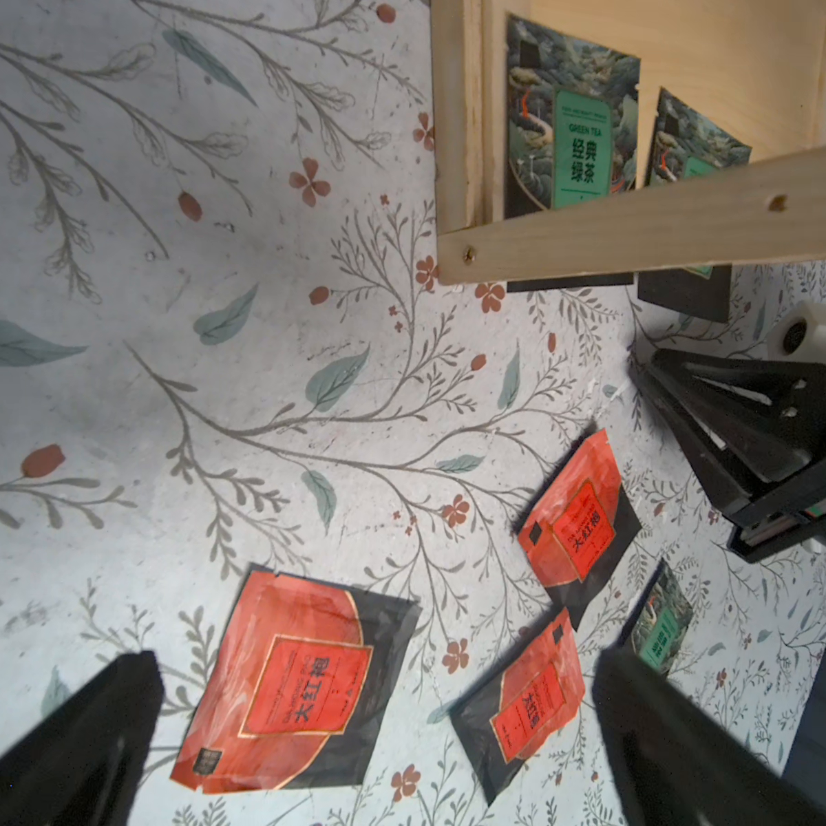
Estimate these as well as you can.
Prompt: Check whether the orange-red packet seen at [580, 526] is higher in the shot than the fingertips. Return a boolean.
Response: true

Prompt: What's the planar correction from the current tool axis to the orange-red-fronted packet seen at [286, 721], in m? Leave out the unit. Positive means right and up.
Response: -0.034, -0.101

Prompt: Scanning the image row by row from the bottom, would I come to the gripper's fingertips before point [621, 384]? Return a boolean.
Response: true

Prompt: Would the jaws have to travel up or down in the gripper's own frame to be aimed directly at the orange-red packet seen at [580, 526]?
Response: down

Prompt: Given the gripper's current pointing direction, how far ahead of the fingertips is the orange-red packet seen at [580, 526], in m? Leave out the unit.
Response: 0.142

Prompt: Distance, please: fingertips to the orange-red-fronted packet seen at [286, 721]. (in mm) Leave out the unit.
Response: 119

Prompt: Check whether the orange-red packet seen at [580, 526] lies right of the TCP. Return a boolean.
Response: true

